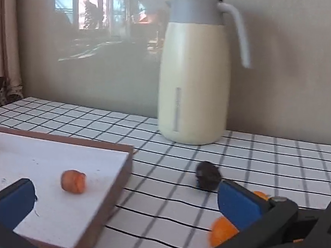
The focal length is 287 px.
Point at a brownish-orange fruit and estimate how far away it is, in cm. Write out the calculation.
Pixel: (73, 180)
Edges: (60, 181), (85, 181)
Size in the image = 85 − 60 = 25 px
True size ≈ 3.3 cm
Distance = focal length × true size ÷ size in the image = 287 × 3.3 ÷ 25 = 37.9 cm
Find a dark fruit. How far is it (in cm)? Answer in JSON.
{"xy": [207, 175], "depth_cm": 36.3}
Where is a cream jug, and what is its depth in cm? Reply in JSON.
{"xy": [195, 72], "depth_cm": 47.2}
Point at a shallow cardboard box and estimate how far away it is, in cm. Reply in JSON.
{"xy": [118, 176], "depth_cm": 33.4}
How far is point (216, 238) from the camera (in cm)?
25.0
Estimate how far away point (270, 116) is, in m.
0.560
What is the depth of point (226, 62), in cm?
47.9
